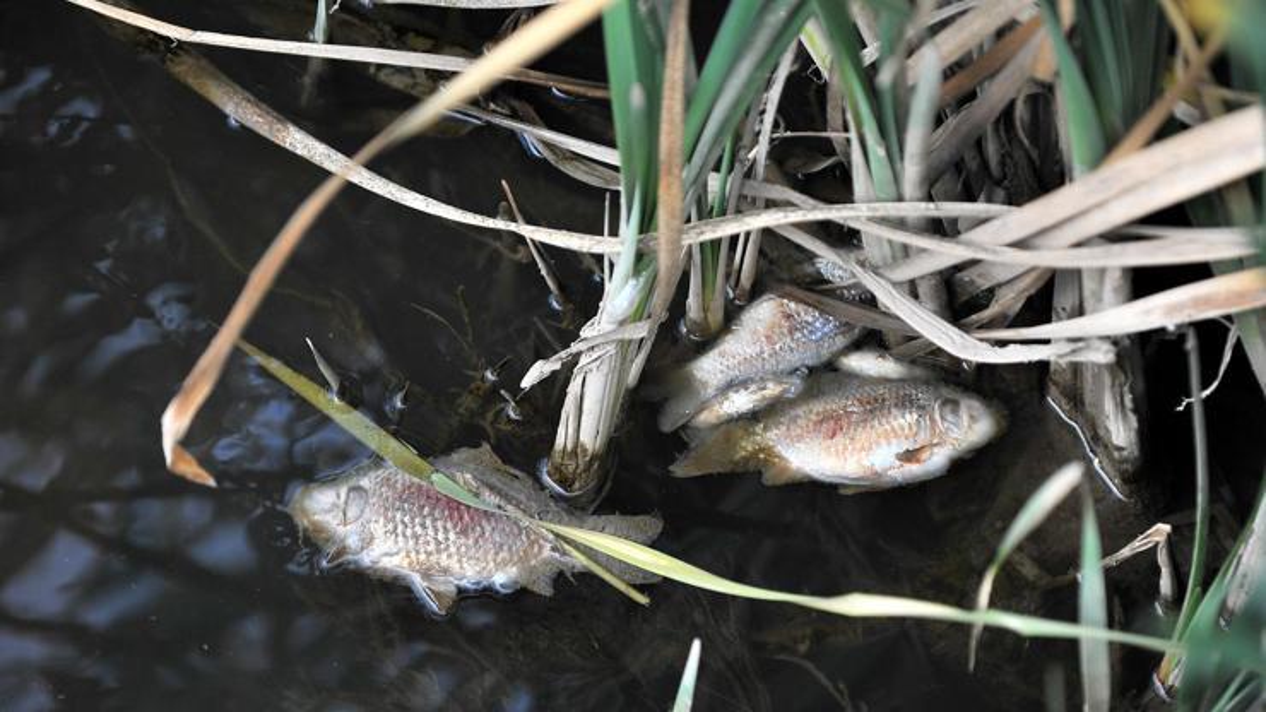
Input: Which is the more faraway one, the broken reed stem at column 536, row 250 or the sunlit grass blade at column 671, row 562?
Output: the broken reed stem
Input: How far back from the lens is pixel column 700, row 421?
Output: approximately 37.9 inches
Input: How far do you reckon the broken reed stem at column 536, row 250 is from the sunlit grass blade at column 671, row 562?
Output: approximately 10.2 inches
